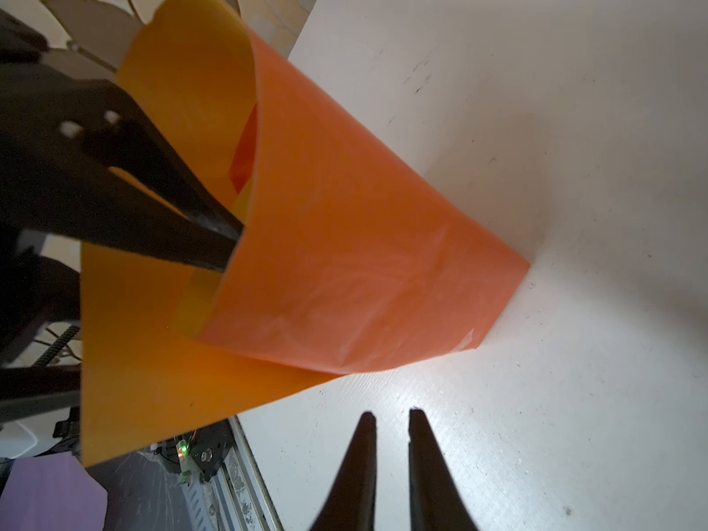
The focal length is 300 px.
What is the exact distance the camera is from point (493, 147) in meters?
0.247

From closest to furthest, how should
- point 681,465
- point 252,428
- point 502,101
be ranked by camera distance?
point 681,465
point 502,101
point 252,428

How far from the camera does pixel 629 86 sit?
18.8 cm

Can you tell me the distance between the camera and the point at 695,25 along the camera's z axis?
169mm

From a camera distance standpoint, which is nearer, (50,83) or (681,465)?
(50,83)

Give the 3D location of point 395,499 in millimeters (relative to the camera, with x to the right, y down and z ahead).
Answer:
(35, 178, 243)

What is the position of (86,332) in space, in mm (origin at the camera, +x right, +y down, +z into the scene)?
(-83, 19, 105)

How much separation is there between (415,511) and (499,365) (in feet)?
0.551

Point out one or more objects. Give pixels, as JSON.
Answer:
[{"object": "paper", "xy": [359, 257]}]

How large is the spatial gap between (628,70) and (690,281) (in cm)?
14.8

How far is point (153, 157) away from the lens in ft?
0.381

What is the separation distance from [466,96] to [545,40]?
75 mm

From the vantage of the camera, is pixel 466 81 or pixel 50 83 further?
pixel 466 81

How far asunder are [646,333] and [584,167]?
113 mm

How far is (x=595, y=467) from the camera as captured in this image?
6.51 inches

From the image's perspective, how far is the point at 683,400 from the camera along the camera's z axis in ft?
0.476

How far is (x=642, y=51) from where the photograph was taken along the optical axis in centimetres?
18.6

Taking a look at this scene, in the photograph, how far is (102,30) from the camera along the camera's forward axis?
45.5 cm
